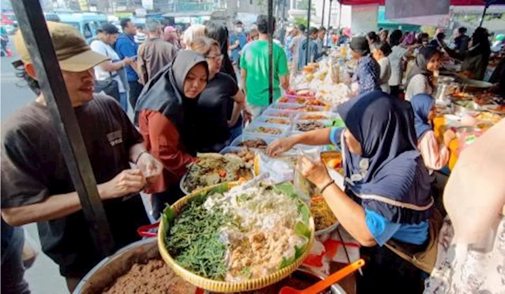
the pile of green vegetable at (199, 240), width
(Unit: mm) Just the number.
202
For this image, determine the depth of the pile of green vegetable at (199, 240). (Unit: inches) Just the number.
37.3
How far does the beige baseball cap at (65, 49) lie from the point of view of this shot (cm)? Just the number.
102.9
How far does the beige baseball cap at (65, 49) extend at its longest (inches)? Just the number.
10.9
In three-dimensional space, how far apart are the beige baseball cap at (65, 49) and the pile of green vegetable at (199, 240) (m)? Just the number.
0.659
